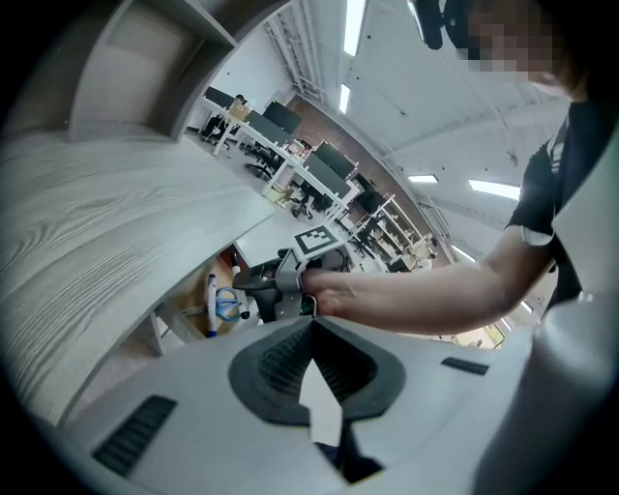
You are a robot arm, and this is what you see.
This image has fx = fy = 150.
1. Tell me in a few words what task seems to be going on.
Handling items beside a desk with a gripper
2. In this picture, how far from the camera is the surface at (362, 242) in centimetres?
389cm
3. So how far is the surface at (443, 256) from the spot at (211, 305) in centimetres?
614cm
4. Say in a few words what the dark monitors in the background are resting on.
White desks
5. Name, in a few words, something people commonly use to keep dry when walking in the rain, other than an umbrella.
A raincoat
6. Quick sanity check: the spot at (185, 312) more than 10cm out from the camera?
yes
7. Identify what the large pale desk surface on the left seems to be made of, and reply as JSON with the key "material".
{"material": "wood or wood-effect laminate"}
